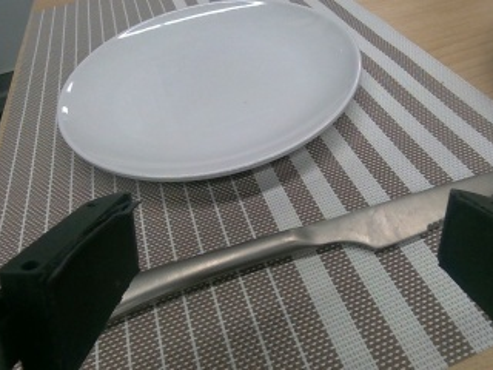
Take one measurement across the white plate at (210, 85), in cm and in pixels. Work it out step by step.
Real size ≈ 19.1 cm
Opposite edges: (59, 128), (359, 53)
Size in pixels = √((359 − 59)² + (128 − 53)²) = 309 px
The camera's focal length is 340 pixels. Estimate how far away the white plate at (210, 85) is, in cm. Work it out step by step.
Depth = focal length × real size ÷ size in pixels = 340 × 19.1 ÷ 309 = 21.0 cm
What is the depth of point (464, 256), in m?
0.087
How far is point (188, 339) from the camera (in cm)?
13.2
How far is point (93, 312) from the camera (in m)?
0.070
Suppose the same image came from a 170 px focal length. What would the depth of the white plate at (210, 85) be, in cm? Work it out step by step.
Depth = focal length × real size ÷ size in pixels = 170 × 19.1 ÷ 309 = 10.5 cm
